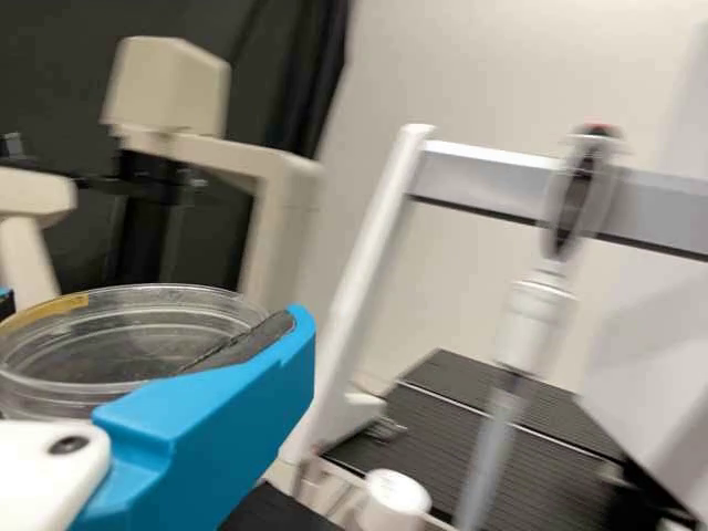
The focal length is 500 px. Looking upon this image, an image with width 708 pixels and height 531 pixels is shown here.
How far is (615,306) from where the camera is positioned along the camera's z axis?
1.787 ft
